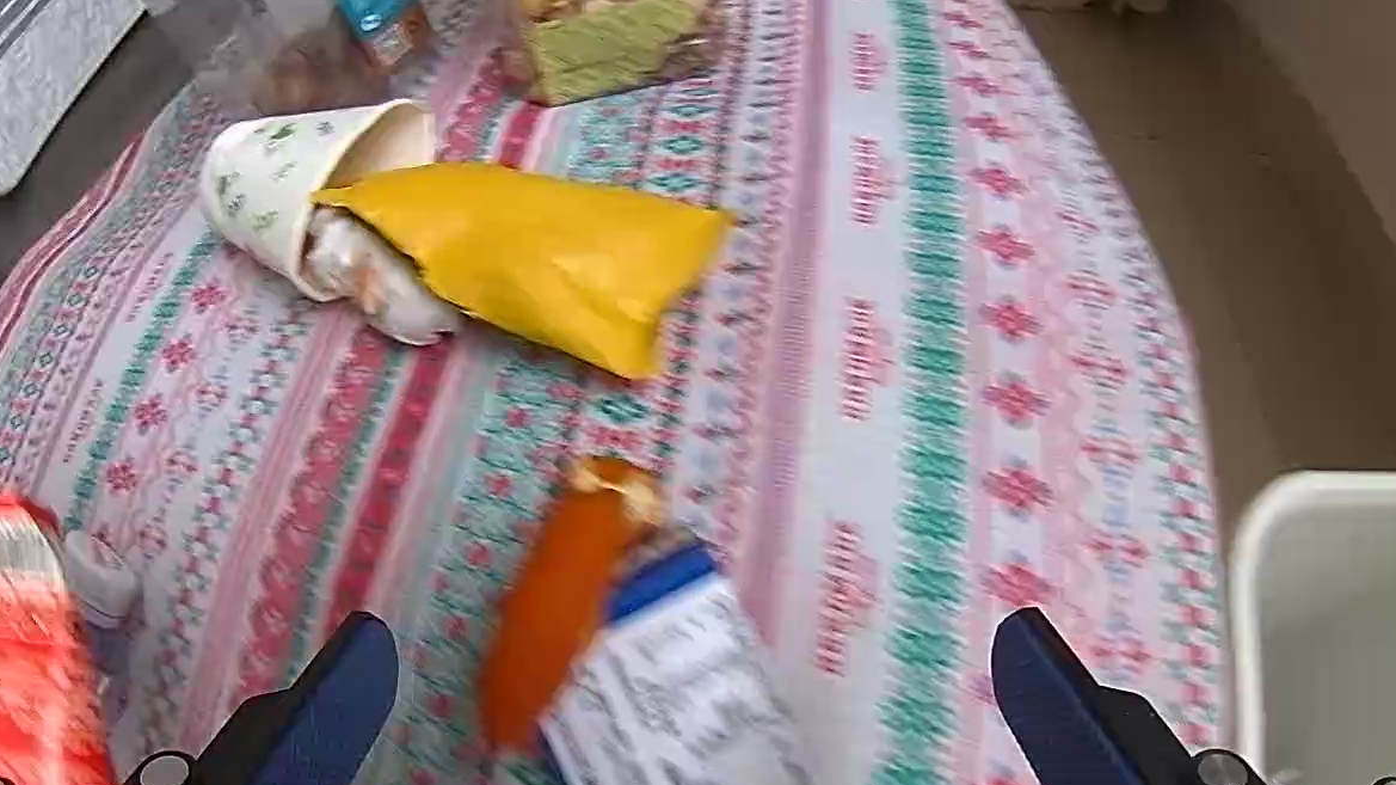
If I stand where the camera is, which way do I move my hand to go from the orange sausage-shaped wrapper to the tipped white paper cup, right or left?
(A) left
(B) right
A
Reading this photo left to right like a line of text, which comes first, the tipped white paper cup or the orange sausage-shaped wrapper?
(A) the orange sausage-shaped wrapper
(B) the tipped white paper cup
B
